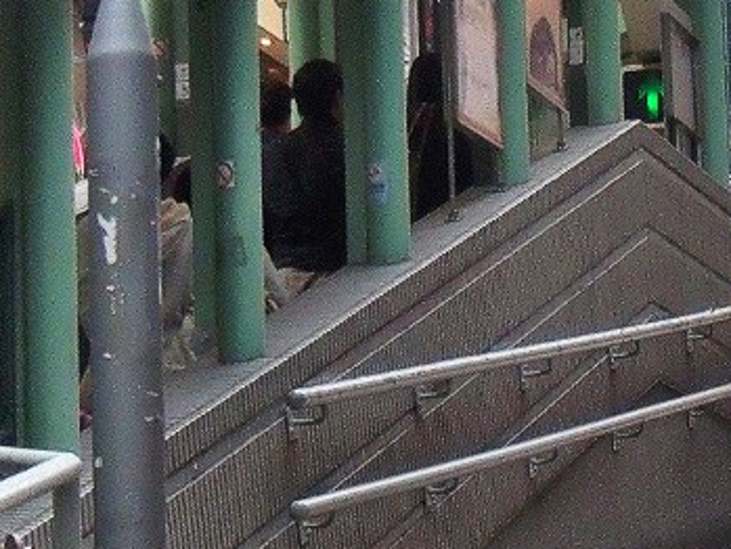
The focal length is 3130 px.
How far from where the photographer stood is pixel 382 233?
1062 cm

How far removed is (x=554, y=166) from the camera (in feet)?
40.2

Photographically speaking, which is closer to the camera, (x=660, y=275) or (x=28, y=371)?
(x=28, y=371)

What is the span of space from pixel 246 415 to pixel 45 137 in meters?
1.05

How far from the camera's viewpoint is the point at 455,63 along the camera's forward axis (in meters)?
11.6

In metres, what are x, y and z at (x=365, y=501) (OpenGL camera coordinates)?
(0.00, -0.70, -9.62)

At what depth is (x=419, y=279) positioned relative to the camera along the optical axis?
10462mm

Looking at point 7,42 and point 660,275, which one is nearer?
point 7,42

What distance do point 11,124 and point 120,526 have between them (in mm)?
1910

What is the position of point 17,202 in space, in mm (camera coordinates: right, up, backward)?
(-945, 197, -8622)

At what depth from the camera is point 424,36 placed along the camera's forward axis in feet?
39.1

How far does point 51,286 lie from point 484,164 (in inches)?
142

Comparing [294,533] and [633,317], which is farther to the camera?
[633,317]

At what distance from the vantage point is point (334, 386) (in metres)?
9.28

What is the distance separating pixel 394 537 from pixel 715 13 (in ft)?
19.5

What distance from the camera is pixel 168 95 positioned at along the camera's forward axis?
1130cm

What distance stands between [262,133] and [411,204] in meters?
0.71

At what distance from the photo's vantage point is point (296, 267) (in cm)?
1100

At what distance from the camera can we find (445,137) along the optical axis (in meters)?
11.8

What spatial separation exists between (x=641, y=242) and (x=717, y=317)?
0.89 meters

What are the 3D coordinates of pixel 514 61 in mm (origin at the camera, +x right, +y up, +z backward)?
(576, 825, -12128)
